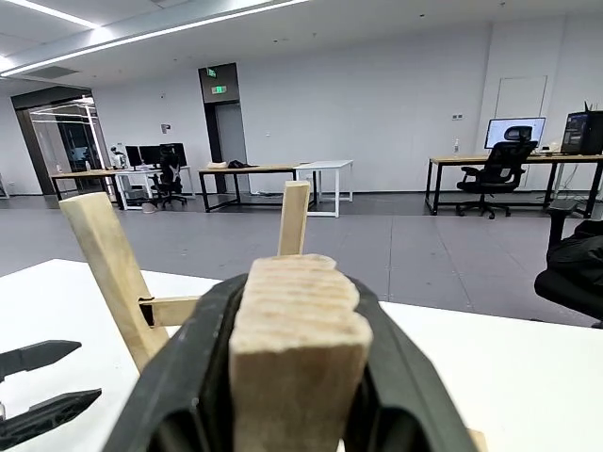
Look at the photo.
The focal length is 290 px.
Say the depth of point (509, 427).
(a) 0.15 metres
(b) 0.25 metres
b

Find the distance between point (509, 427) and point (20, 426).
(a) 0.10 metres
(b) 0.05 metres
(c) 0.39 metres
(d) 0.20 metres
c

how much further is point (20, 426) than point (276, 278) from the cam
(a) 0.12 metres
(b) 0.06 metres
a

